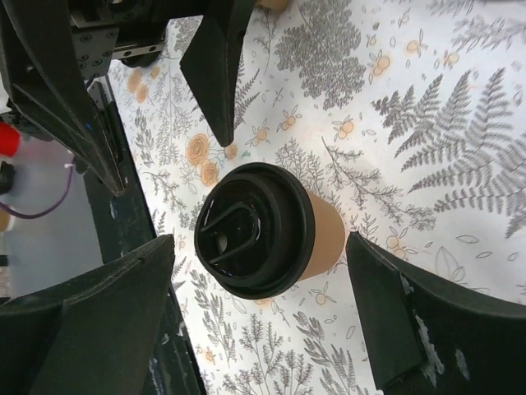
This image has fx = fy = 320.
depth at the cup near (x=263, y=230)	19.1 cm.
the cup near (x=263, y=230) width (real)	7.9 cm.
